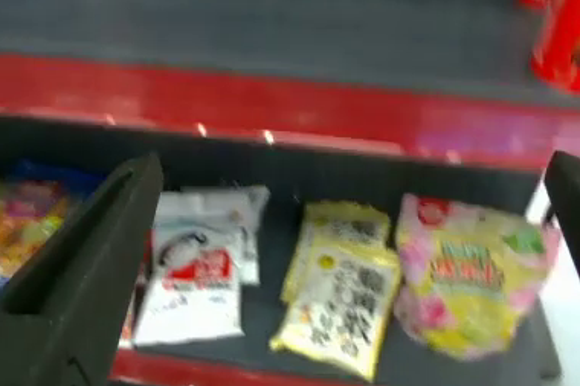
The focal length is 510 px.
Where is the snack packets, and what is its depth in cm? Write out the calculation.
Position in the image: (345, 286)
Endpoints: (300, 289), (387, 318)
Size in the image = √((387 − 300)² + (318 − 289)²) = 92 px
True size ≈ 12.0 cm
Depth = focal length × true size / size in the image = 510 × 12.0 / 92 = 66.5 cm
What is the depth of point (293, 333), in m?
0.637
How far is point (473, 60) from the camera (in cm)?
34.9
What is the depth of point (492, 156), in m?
0.325
